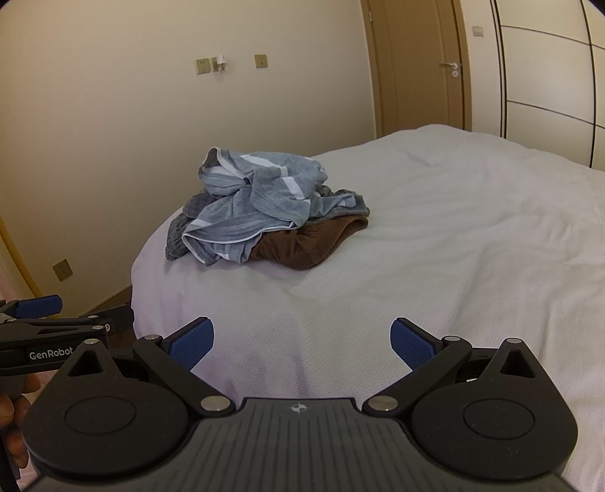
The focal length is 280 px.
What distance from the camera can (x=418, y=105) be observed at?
2009 mm

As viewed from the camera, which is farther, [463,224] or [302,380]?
[463,224]

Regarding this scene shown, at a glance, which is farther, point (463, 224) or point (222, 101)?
point (222, 101)

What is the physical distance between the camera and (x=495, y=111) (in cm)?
159.1

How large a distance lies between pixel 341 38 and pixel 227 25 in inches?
41.77

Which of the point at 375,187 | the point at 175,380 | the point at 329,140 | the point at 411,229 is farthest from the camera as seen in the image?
the point at 329,140

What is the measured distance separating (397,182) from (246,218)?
380 mm

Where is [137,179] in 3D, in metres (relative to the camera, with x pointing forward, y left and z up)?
(1.148, 0.799, 0.383)

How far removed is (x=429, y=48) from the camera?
163.1cm

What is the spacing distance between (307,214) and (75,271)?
4.235 feet

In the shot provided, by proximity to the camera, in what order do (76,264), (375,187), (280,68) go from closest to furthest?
(375,187) → (76,264) → (280,68)

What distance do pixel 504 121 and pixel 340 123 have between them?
1.364 metres

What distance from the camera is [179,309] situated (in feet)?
1.131

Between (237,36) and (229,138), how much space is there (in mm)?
637

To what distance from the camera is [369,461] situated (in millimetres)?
41

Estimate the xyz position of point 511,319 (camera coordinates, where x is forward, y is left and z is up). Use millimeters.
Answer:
(225, -215, -62)

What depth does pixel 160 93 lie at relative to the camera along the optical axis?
3.468 feet

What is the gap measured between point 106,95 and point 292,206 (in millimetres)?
1215

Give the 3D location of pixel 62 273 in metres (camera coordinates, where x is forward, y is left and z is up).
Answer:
(0.964, 1.142, -0.069)

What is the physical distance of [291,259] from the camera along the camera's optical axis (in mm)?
331

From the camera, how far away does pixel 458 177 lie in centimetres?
57.2

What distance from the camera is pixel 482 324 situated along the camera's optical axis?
0.230m

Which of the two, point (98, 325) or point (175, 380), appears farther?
point (98, 325)
